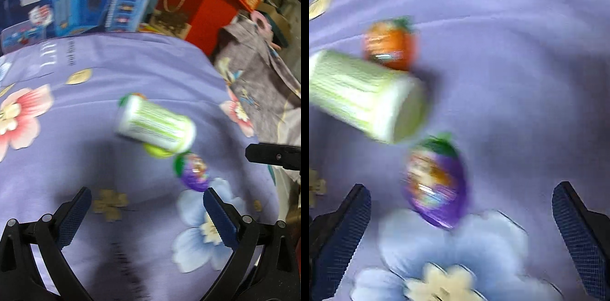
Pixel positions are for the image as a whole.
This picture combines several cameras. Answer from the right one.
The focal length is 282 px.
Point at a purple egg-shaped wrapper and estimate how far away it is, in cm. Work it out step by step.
Pixel: (436, 183)
Opposite edges: (406, 184), (466, 181)
Apparent size = sqrt((466 - 406)^2 + (184 - 181)^2) = 60 px
Actual size: about 4.4 cm
Depth = focal length * actual size / apparent size = 282 * 4.4 / 60 = 20.7 cm
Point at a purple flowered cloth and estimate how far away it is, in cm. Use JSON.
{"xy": [535, 48], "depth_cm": 22.2}
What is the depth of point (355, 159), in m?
0.234
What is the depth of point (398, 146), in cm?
22.8
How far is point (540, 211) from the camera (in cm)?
18.5
